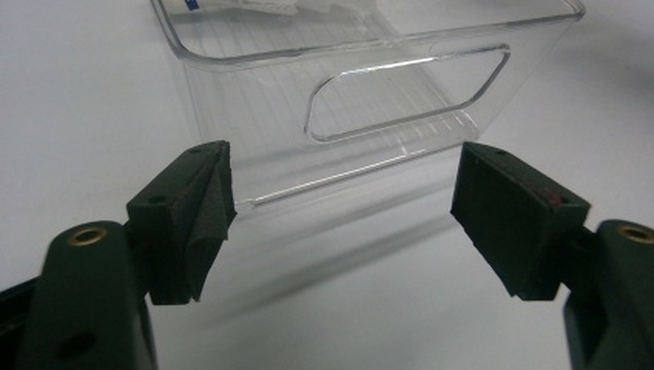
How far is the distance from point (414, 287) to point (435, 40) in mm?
98

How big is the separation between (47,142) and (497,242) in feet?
0.616

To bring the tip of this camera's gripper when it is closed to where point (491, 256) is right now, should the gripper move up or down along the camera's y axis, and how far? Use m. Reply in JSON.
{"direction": "down", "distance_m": 0.025}

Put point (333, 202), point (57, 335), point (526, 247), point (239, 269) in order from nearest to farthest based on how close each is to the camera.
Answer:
point (57, 335) < point (526, 247) < point (239, 269) < point (333, 202)

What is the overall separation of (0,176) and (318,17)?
7.91 inches

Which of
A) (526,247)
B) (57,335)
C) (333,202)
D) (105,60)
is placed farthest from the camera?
(105,60)

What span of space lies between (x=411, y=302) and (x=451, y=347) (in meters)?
0.022

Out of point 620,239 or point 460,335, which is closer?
point 620,239

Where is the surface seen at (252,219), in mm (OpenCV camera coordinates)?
(-33, 15, 148)

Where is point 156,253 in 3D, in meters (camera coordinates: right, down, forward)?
(-0.038, 0.015, 0.074)

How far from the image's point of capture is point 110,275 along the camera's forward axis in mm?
61

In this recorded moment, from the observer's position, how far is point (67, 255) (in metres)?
0.065

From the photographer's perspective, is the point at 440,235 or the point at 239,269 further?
the point at 440,235

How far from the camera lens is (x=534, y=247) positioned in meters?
0.080

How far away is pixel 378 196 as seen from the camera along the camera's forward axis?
16.6cm

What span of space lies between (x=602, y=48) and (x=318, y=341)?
344 millimetres

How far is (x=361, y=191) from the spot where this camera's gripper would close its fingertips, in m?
0.060

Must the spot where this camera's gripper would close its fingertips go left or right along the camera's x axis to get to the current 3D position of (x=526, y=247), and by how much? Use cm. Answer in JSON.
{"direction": "right", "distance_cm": 4.4}

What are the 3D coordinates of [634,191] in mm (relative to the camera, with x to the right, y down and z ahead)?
(184, 4, 199)

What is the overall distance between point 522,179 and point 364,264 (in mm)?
78

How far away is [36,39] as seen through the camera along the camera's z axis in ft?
0.604

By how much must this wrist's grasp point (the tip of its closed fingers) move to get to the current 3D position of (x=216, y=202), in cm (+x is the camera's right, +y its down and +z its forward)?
(-3.4, 0.9, -1.9)

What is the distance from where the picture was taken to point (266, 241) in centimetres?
14.4

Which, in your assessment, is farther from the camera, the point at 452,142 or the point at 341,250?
the point at 452,142

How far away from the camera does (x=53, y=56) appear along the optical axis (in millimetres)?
180

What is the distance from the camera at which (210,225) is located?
0.277 ft

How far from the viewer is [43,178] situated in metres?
0.142
